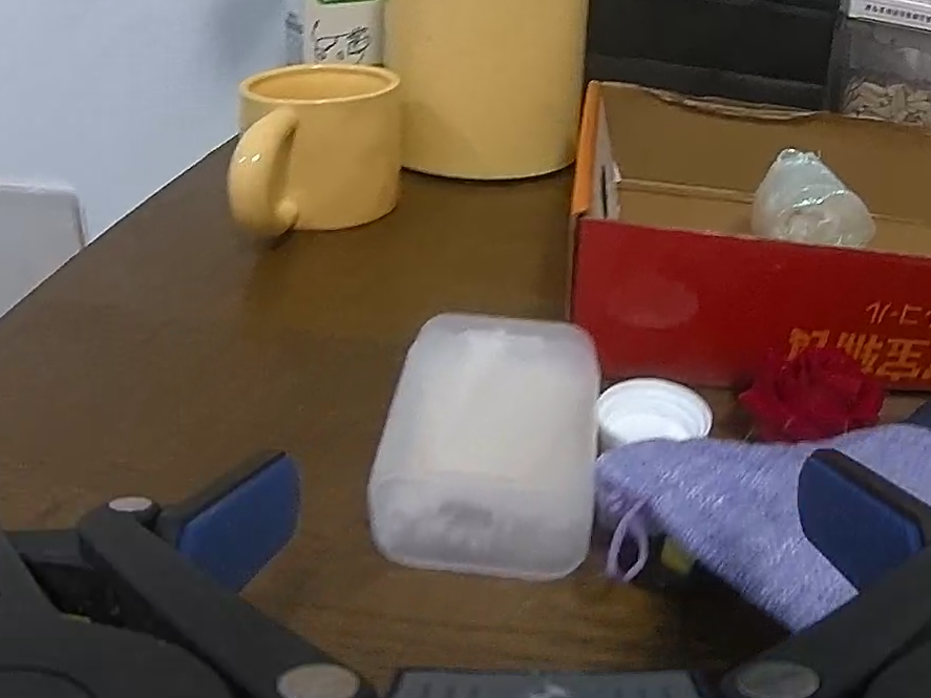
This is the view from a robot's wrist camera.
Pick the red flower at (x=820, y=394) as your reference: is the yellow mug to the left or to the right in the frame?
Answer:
Left
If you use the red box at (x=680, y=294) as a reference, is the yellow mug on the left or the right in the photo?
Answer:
Left
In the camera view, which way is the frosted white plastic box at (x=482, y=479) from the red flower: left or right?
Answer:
Left
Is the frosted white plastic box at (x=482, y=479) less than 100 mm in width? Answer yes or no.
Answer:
Yes
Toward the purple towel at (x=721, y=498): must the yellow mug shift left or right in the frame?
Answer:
Right
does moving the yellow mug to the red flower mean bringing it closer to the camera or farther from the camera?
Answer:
Closer
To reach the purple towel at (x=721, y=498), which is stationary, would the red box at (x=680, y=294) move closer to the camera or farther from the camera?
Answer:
Closer
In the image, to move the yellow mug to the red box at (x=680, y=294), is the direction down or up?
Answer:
Down
